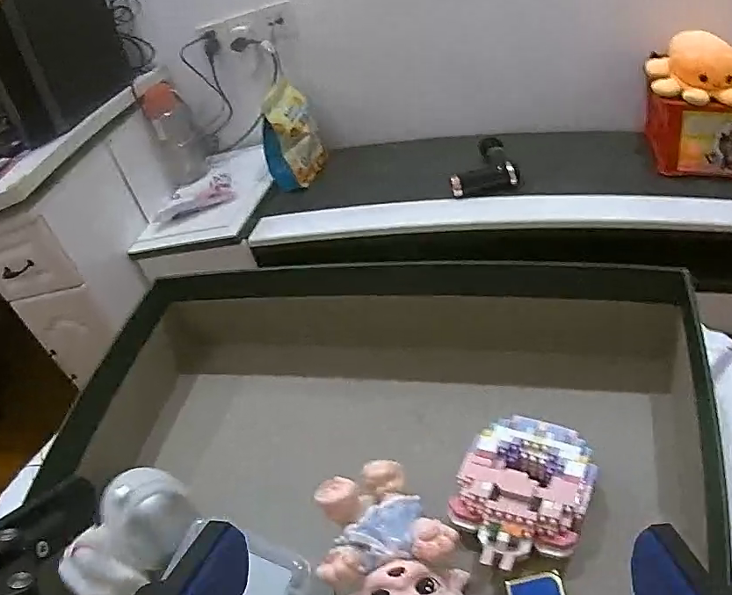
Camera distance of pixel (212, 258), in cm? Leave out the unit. 108.2
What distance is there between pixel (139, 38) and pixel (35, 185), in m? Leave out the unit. 0.526
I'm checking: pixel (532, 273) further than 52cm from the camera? no
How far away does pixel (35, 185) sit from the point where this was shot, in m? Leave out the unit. 0.878
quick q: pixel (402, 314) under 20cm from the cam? no
